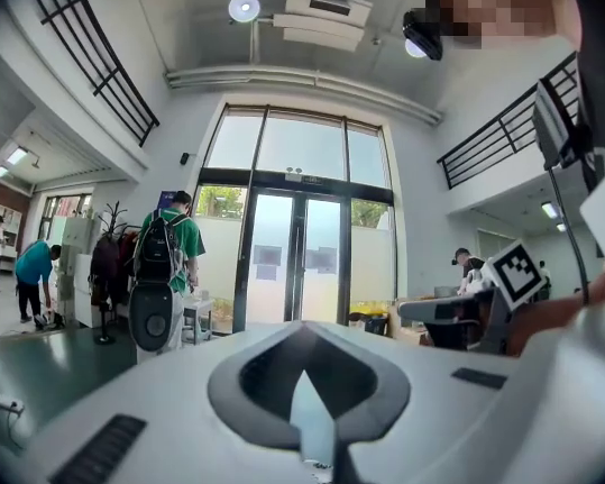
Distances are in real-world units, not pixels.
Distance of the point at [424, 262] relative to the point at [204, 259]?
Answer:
Approx. 3.51 metres
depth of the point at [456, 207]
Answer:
Approx. 2.53 metres
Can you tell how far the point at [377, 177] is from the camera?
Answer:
Approx. 2.98 metres
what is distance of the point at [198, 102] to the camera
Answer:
Approx. 2.46 metres
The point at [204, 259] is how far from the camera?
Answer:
Approx. 2.35 metres
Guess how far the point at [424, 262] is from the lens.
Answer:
Approx. 2.45 metres
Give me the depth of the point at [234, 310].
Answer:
Approx. 2.25 metres
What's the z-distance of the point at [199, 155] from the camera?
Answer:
Approx. 2.35 metres
